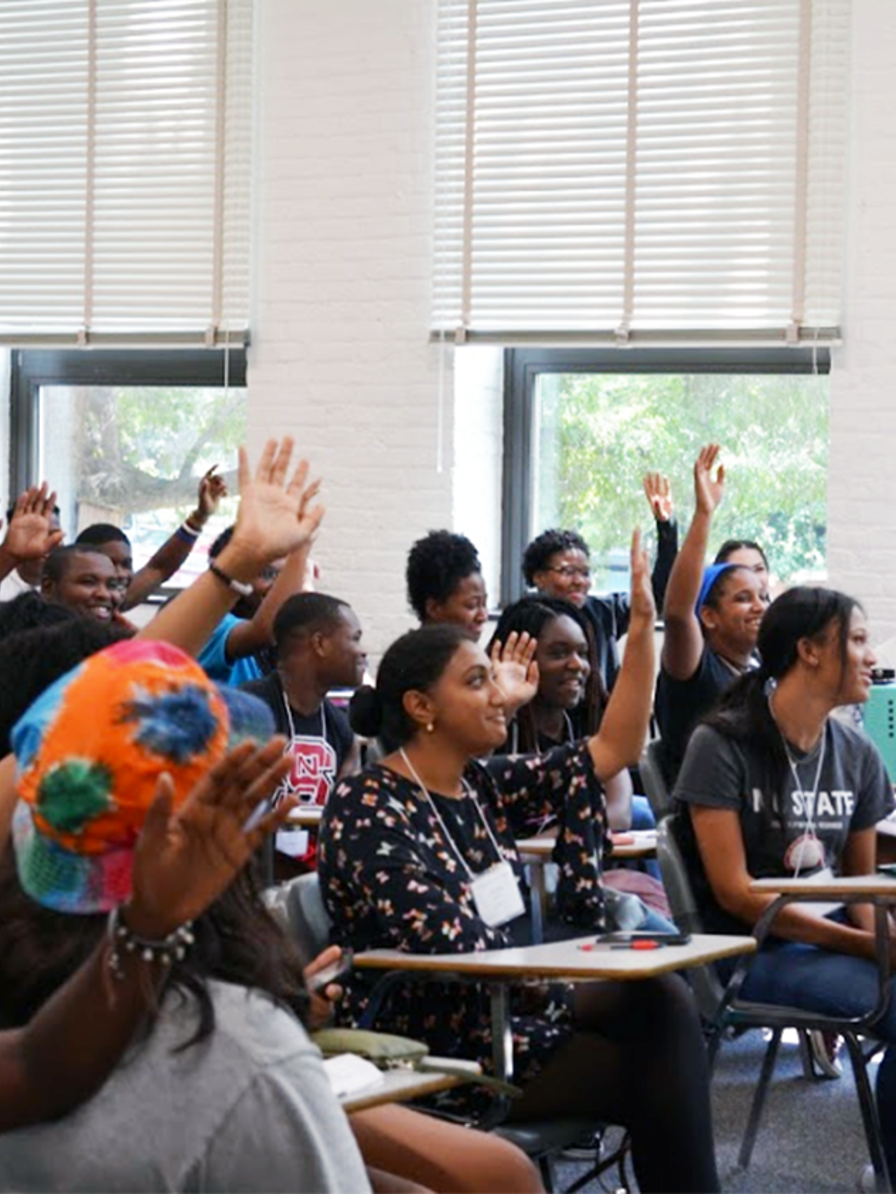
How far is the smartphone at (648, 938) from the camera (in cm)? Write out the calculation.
Edge pixels: (595, 939), (690, 939)
Real size parallel to the image plane ≈ 14.6 cm
Size in the image = 690 - 595 = 95 px
Focal length ≈ 2230 px
Depth = focal length × real size / size in the image = 2230 × 14.6 / 95 = 342.7 cm
